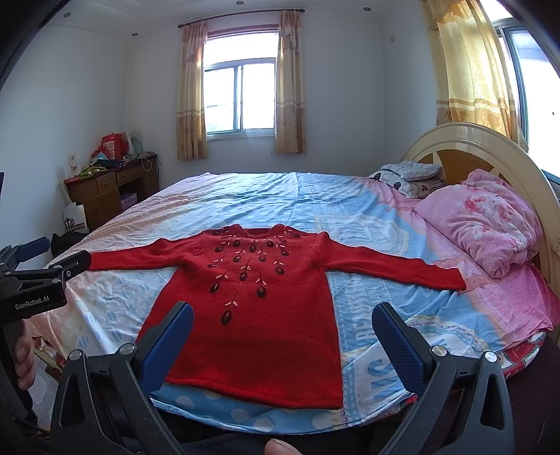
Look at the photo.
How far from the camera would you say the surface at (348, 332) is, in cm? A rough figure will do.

35 cm

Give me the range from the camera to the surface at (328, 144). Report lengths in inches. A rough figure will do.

85 in

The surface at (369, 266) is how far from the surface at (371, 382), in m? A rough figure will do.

0.29 m

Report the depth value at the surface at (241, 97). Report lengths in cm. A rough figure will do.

205 cm

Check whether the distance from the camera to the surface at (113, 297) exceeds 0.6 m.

no

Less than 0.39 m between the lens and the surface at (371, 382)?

yes

